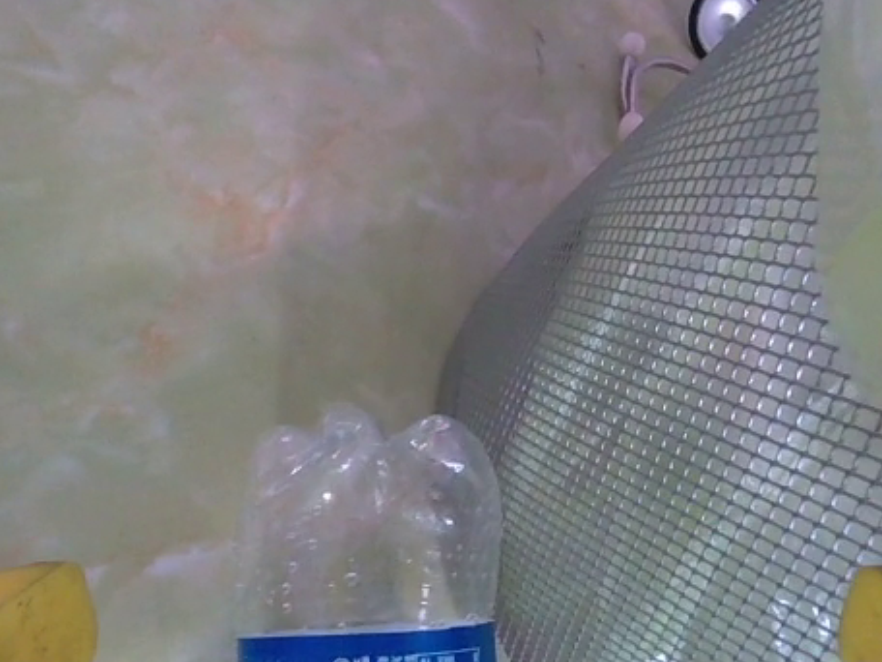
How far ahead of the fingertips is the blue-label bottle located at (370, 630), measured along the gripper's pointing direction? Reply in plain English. 1.2 inches in the pointing direction.
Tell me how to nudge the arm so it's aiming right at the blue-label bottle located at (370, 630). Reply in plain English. Translate 0.7 inches left and 2.1 inches down.
